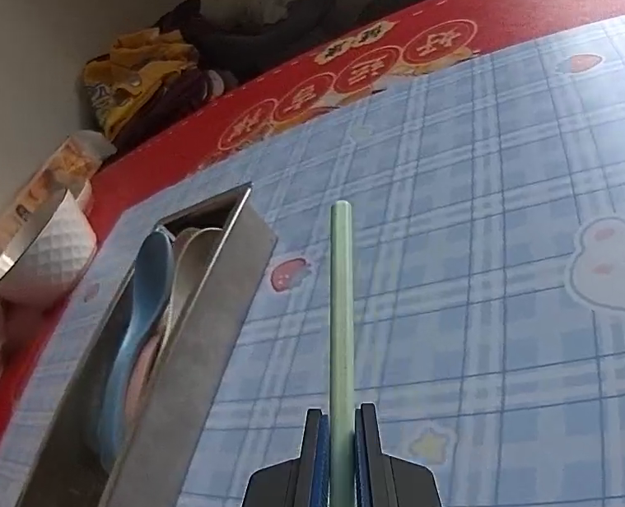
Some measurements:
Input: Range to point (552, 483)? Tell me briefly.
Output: The picture puts point (552, 483) at a depth of 0.131m.
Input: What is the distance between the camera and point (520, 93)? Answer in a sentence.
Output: Relative to the camera, point (520, 93) sits at a depth of 0.282m.
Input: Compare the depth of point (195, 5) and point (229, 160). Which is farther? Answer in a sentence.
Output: When point (195, 5) and point (229, 160) are compared by camera distance, the farther is point (195, 5).
